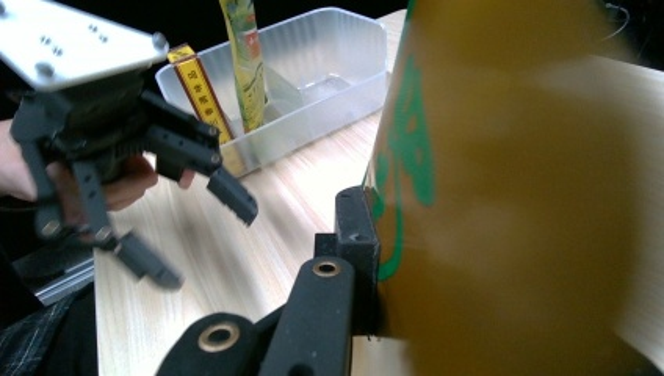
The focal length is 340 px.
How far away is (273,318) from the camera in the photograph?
2.75 inches

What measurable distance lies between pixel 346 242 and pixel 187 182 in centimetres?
21.3

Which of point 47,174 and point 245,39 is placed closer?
point 47,174

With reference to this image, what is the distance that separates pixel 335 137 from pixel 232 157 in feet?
0.39

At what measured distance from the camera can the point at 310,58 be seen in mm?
471

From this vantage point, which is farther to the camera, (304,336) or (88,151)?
(88,151)

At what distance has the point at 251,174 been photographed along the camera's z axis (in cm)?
36.9

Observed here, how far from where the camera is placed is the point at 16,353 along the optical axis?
12.84 inches

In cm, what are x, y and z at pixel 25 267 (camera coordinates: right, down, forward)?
(-102.2, 26.5, 113.1)

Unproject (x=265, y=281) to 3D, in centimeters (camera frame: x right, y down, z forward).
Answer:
(-5.2, 7.3, 26.7)

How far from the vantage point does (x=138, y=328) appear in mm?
258

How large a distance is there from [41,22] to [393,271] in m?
0.20

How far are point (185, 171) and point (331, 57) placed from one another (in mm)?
305

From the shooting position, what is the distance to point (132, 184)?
0.25m

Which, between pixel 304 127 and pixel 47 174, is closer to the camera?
pixel 47 174

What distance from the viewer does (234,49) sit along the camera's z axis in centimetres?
28.8

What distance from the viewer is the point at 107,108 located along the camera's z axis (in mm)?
199

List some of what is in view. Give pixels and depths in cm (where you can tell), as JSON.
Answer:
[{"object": "bin", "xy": [328, 71], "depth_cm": 49.1}, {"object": "bag", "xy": [509, 195]}]
